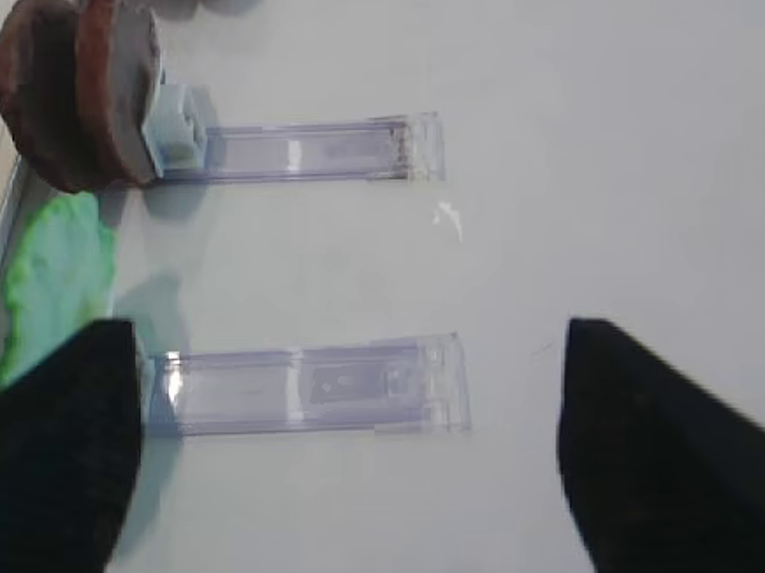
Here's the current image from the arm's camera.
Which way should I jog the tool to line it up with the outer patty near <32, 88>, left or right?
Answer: left
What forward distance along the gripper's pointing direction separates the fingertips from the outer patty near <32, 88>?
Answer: 24.5 cm
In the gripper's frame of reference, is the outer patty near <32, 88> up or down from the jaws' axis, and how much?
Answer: down 2.2 cm
